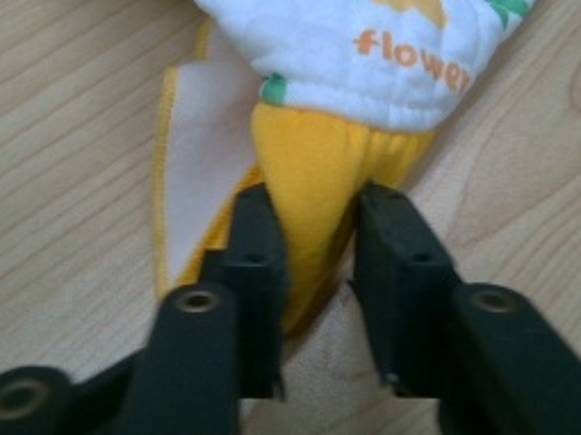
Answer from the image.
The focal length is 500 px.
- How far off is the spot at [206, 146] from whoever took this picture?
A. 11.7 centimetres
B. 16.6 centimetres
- A
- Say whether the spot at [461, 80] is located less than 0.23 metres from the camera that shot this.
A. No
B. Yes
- B
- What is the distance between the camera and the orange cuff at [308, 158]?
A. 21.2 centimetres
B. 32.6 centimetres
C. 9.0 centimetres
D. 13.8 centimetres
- C
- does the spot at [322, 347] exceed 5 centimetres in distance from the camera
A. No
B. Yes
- B
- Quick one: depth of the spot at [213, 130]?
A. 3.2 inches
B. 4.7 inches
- B
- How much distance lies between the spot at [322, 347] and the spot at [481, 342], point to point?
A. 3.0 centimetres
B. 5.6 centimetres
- B
